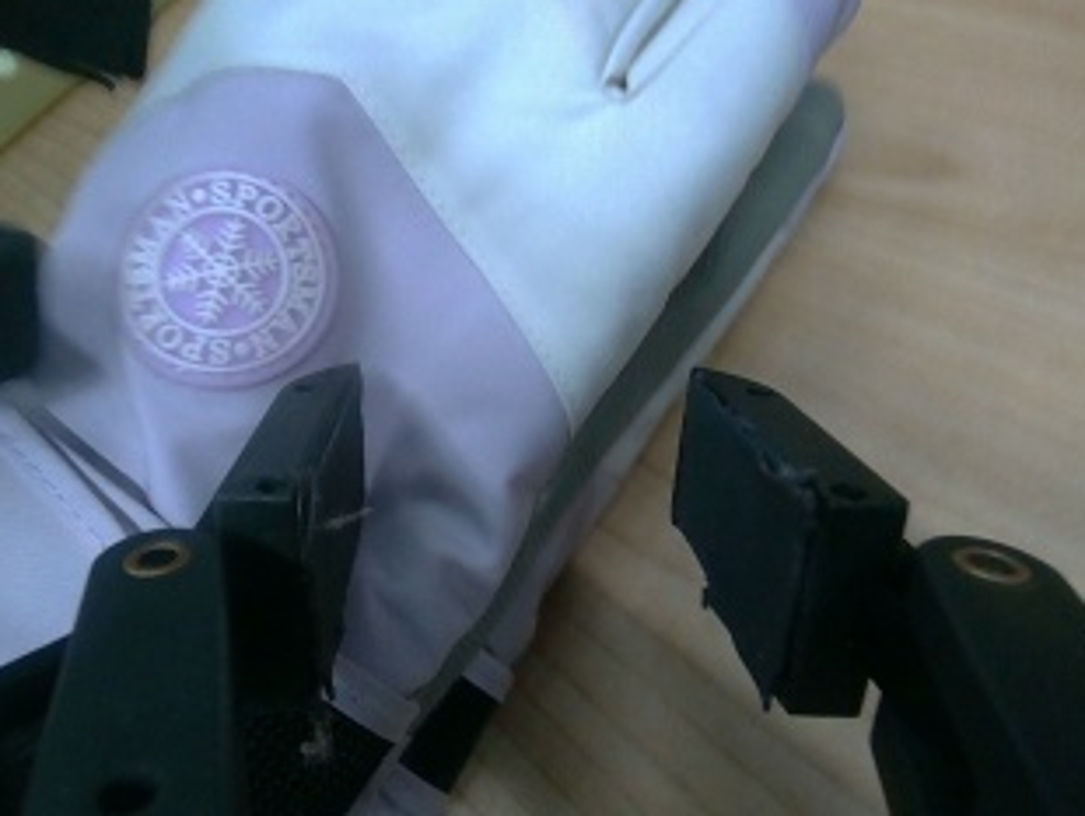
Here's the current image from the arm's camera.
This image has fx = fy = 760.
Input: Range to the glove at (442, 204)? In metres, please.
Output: 0.093 m.
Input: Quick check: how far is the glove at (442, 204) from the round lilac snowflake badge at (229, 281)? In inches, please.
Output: 1.1 in.
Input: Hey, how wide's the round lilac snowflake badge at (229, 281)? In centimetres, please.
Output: 2.4 cm.
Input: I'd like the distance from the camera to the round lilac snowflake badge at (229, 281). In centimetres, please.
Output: 8.6 cm.
